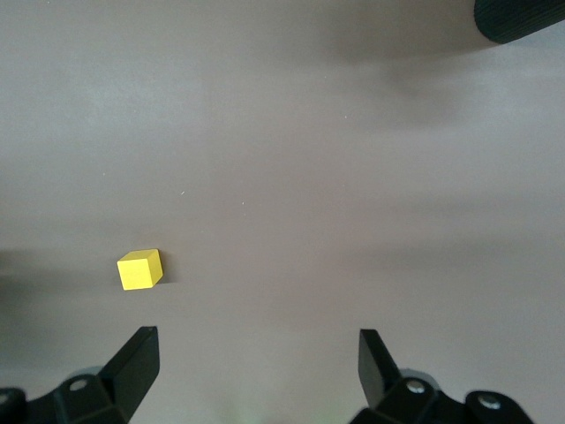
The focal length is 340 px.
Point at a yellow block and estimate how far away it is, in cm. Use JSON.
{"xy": [139, 268], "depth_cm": 53.3}
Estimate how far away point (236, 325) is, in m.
0.61
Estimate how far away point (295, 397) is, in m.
0.64
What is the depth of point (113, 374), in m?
0.11
